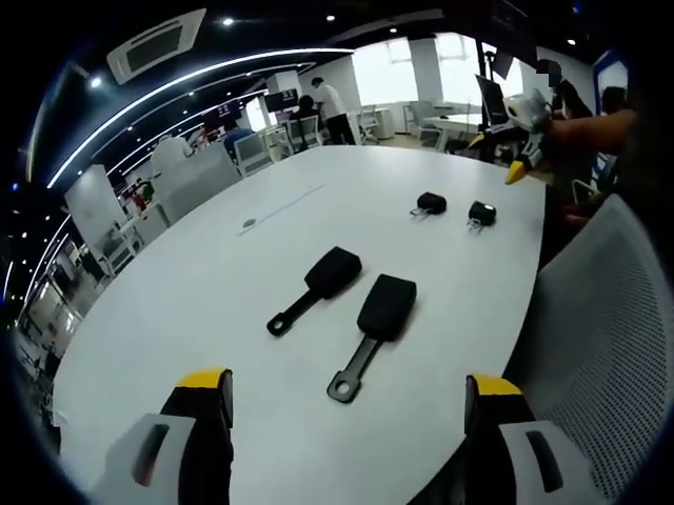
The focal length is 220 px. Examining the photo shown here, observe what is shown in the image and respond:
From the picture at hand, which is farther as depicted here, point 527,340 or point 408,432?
point 527,340

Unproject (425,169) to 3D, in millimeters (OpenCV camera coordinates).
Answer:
(225, -285, 571)

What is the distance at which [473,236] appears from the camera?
1.081 feet

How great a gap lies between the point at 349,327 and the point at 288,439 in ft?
0.480

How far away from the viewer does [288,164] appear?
898 millimetres

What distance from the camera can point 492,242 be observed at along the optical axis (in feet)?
1.018

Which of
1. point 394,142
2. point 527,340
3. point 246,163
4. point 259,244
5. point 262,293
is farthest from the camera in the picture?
point 394,142

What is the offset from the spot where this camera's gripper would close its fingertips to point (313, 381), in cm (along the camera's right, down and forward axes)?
(-4.0, 6.1, 9.8)

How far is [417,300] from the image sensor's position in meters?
0.265

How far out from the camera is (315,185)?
23.92 inches

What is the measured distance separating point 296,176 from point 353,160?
211 millimetres

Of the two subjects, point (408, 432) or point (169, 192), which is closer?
point (408, 432)

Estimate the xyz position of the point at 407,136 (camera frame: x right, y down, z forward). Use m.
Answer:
(1.190, -2.672, 3.816)

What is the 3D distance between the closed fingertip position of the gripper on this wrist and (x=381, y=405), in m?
0.103

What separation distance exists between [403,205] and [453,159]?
38.4 cm

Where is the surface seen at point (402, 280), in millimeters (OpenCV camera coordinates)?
(65, 14, 257)

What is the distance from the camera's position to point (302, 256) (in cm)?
37.3

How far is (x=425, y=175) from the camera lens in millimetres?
542

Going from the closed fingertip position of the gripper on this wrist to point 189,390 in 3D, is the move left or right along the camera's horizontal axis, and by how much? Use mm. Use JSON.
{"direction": "left", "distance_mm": 73}

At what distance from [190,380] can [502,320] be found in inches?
11.55

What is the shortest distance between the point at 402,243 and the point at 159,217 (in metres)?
1.266

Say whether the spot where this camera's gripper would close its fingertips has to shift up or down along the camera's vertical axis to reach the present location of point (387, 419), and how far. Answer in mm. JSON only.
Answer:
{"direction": "down", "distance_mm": 82}

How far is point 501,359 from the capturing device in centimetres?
18.3

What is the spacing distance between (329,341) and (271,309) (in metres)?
0.104

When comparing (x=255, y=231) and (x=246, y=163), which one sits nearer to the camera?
(x=255, y=231)

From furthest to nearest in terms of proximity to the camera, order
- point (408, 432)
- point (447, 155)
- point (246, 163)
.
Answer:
point (246, 163)
point (447, 155)
point (408, 432)

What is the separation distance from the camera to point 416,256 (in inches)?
12.66
